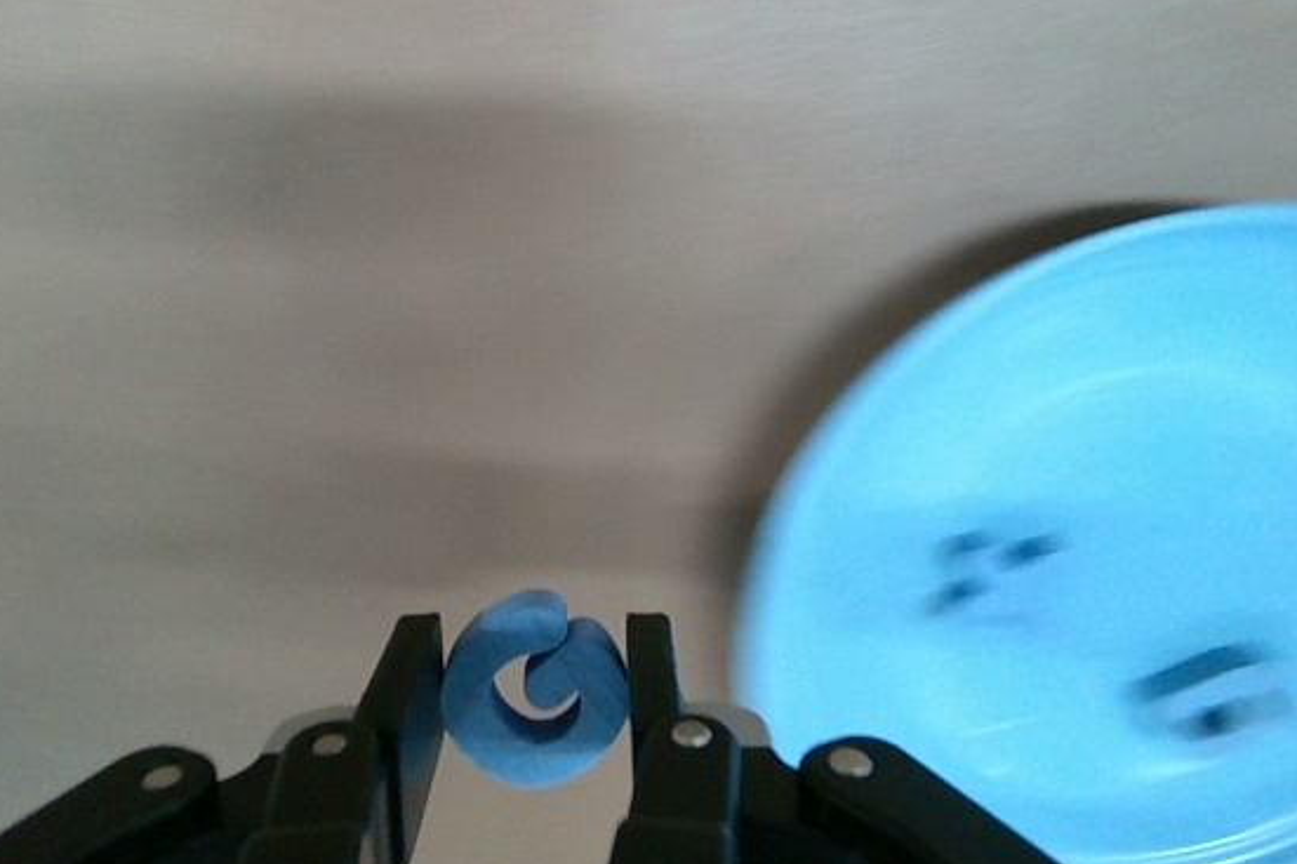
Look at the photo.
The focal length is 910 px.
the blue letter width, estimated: 2.9 cm
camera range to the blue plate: 21.8 cm
